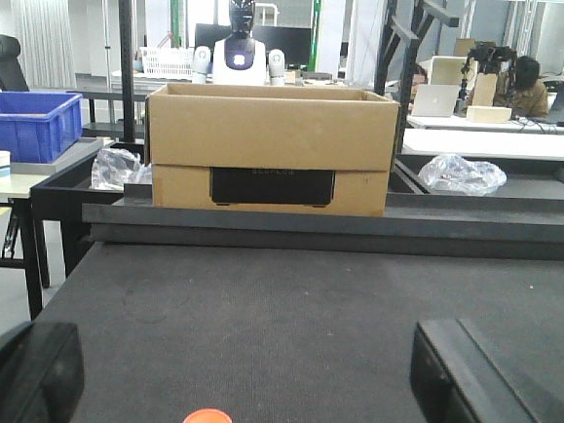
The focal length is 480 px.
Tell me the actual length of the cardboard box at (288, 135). Around 0.452 m long.
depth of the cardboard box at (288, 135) Its depth is about 0.898 m.
